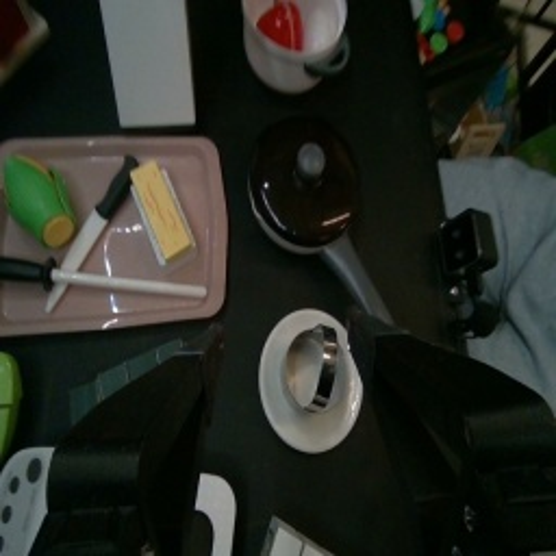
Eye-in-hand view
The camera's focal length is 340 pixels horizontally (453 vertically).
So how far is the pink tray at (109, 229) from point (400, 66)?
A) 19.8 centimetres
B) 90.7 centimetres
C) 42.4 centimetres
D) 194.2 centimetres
C)
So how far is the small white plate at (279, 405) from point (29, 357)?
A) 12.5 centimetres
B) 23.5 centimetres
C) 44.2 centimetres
B)
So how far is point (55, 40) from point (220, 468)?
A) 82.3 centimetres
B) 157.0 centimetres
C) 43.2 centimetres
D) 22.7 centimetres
C)
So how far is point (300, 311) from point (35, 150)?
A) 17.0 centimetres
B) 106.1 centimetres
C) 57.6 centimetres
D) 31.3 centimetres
D)
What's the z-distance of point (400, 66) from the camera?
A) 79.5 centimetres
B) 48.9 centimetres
B)
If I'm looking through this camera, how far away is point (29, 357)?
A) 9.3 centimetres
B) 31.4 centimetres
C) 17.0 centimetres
B)
